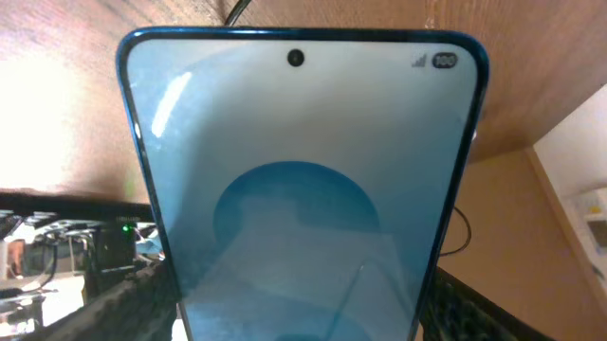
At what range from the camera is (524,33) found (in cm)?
27.4

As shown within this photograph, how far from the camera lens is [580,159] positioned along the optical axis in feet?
1.899

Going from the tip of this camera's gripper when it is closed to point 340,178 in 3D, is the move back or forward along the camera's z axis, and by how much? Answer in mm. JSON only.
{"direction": "back", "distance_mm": 24}

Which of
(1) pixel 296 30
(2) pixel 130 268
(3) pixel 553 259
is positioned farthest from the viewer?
(3) pixel 553 259

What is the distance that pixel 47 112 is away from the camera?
0.233m

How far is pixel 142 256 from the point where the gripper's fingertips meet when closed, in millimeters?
507

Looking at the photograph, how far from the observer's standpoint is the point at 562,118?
58.0 cm

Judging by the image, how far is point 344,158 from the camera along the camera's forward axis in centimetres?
6.9

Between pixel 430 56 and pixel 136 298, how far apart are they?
8.6cm

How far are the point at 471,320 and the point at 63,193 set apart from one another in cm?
47.4

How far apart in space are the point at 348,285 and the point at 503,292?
2.676 ft

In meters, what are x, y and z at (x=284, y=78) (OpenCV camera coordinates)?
(-0.004, -0.019, 0.062)

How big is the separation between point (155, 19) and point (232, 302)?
16.6cm

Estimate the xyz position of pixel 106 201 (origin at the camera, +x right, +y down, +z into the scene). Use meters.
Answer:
(-0.294, 0.045, 0.454)

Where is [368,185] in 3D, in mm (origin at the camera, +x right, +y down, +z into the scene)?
(15, 3, 72)

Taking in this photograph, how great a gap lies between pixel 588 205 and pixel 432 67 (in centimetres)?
73.8

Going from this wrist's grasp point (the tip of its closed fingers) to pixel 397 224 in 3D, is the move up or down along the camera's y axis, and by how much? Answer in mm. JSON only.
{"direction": "up", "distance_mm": 21}

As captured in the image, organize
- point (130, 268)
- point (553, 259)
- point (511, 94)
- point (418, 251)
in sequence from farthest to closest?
point (553, 259) > point (130, 268) > point (511, 94) > point (418, 251)

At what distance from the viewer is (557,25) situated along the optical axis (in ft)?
0.895

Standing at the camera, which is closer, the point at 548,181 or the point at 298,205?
the point at 298,205

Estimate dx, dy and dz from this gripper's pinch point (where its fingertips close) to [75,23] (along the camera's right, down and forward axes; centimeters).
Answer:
(-12.5, -11.5, 7.2)

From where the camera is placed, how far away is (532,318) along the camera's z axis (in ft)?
2.255

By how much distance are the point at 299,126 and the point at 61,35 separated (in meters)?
0.185

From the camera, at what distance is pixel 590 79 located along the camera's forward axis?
0.417 metres

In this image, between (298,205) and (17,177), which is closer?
(298,205)

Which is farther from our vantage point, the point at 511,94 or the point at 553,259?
the point at 553,259

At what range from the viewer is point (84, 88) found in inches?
8.55
